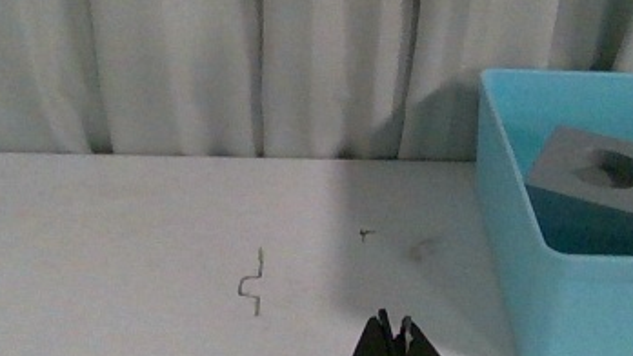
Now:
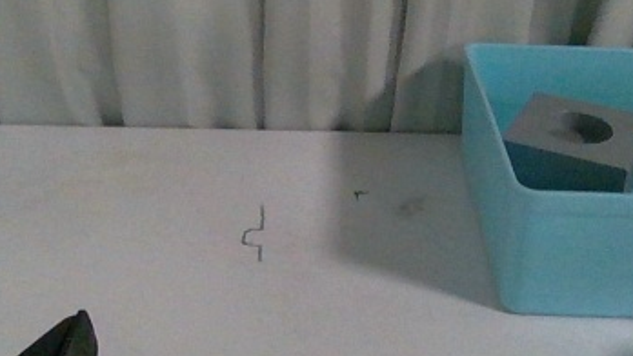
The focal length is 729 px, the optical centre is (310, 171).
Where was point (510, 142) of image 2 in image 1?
[532, 187]
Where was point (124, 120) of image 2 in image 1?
[112, 147]
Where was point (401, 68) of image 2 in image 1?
[410, 92]
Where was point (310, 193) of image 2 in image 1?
[312, 233]
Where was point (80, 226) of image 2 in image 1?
[62, 272]
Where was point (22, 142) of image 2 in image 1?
[3, 173]
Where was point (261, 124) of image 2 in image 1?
[259, 151]
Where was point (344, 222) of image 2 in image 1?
[350, 267]
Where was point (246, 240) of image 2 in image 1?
[243, 290]
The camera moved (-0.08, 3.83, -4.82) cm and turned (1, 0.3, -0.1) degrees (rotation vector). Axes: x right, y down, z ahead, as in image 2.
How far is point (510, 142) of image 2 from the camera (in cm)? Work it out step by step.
Same point in image 1: (532, 187)
Lens distortion: small
Corrected for the turn = (532, 187) rotated by (-1, -0.3, 0.1) degrees = (528, 200)
Shift in y = 200 - 142 = 58 px
Pixels from centre = 200 - 171 = 29 px
Depth = (focal length * move down - pixels from centre * move ahead) / shift = (729 * 3.83 - 29 * (-4.82)) / 58 = (2792.07 - (-139.78)) / 58 = 2931.85 / 58 = 50.5 cm
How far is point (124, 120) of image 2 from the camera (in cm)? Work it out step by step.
Same point in image 1: (112, 147)
Lens distortion: small
Corrected for the turn = (112, 147) rotated by (-1, -0.3, 0.1) degrees = (108, 159)
Shift in y = 159 - 120 = 39 px
Pixels from centre = 159 - 171 = -12 px
Depth = (focal length * move down - pixels from centre * move ahead) / shift = (729 * 3.83 - (-12) * (-4.82)) / 39 = (2792.07 - 57.84) / 39 = 2734.23 / 39 = 70.1 cm
